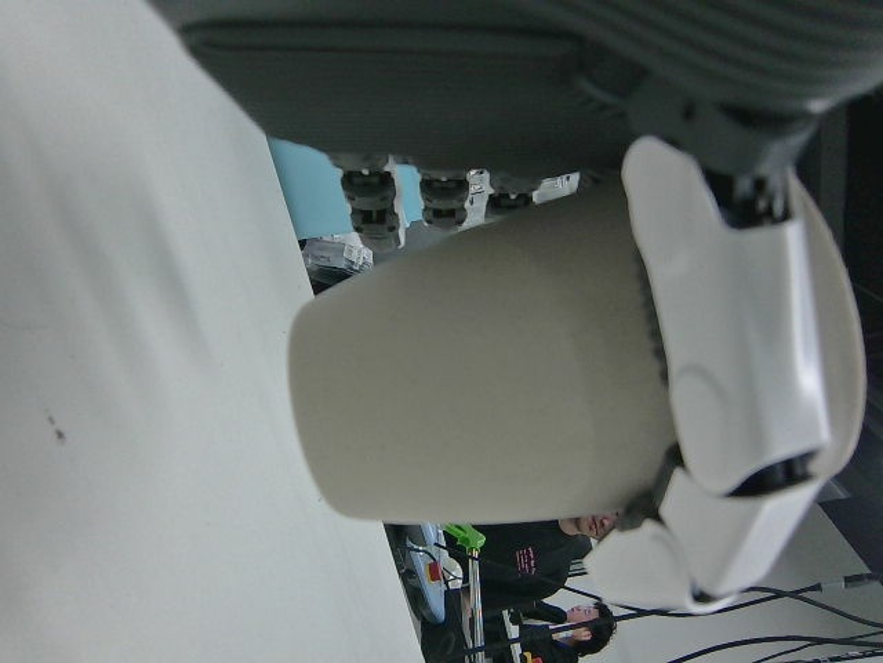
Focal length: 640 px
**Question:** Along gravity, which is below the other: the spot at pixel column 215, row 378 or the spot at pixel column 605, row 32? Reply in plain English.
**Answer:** It's the spot at pixel column 215, row 378.

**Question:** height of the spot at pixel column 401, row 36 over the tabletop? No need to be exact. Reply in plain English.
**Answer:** It's 15cm up.

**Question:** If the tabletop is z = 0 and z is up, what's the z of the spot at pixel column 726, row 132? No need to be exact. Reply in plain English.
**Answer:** Its height is 18cm.

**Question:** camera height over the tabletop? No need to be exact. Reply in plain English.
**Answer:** The camera is at 15cm.

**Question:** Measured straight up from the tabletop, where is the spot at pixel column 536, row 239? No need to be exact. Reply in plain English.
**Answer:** Its height is 16cm.

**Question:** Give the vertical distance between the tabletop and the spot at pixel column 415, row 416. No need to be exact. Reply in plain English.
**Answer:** It's 13cm up.

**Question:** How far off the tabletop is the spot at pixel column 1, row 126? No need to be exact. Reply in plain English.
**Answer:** Its height is 0cm.

